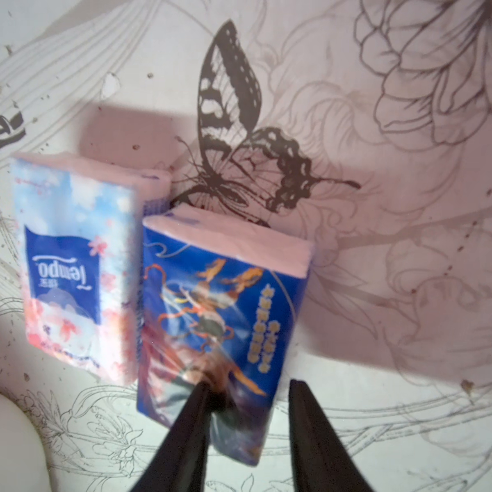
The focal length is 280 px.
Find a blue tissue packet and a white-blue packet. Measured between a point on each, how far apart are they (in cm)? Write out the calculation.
Blue tissue packet: at (221, 298), depth ≈ 7.8 cm
White-blue packet: at (76, 273), depth ≈ 9.5 cm
Gap across the image ≈ 5.1 cm
Depth gap = 9.5 − 7.8 = 1.7 cm
Total distance = √(gap across the image² + depth gap²) = √(5.1² + 1.7²) = 5.4 cm
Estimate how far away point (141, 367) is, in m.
0.098
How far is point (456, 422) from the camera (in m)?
0.096
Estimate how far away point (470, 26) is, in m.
0.072
